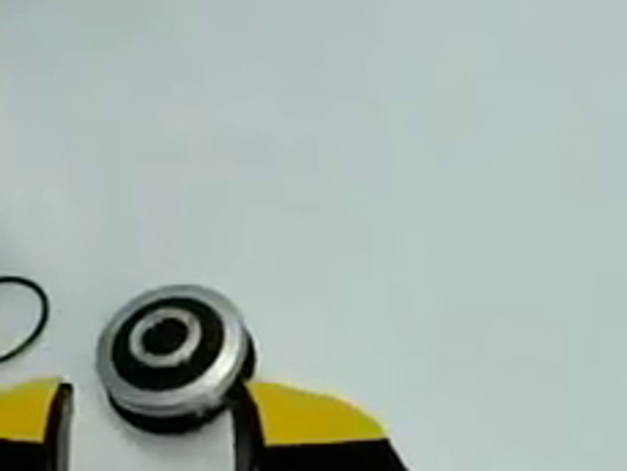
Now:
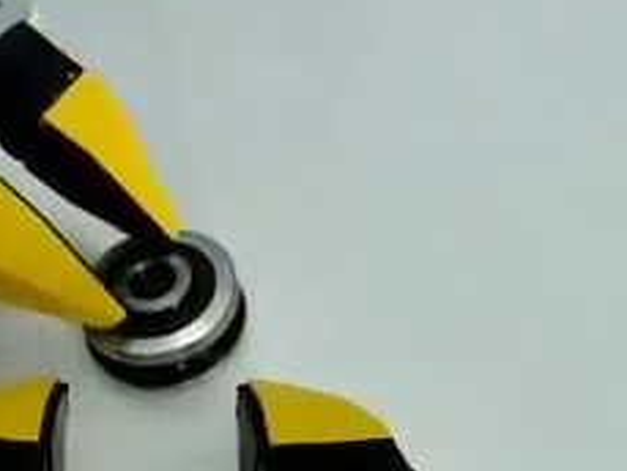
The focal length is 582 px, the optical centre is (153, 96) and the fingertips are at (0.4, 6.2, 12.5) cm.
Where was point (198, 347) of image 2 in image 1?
[209, 397]
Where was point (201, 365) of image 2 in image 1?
[211, 413]
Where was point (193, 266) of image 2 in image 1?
[202, 323]
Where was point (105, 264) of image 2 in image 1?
[118, 321]
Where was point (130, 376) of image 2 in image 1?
[144, 424]
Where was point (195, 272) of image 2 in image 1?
[205, 328]
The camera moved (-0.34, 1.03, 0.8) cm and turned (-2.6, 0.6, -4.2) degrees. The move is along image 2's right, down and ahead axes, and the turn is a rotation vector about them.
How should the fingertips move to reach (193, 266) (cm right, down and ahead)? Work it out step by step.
Same point in image 1: (202, 323)
Lens distortion: too large to triangulate
Depth by eye ≈ 14.2 cm
Right of the camera ≈ 1.0 cm
Down from the camera ≈ 4.3 cm
Offset = (right, down, depth) − fingertips = (1.0, 4.3, 14.2) − (0.4, 6.2, 12.5) = (0.6, -1.9, 1.7) cm
Between the fingers? no
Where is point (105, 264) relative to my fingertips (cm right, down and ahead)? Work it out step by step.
Same point in image 1: (118, 321)
Lens distortion: too large to triangulate
Depth by eye ≈ 15.0 cm
Right of the camera ≈ -1.3 cm
Down from the camera ≈ 4.5 cm
Offset = (right, down, depth) − fingertips = (-1.3, 4.5, 15.0) − (0.4, 6.2, 12.5) = (-1.7, -1.7, 2.5) cm
Between the fingers? no
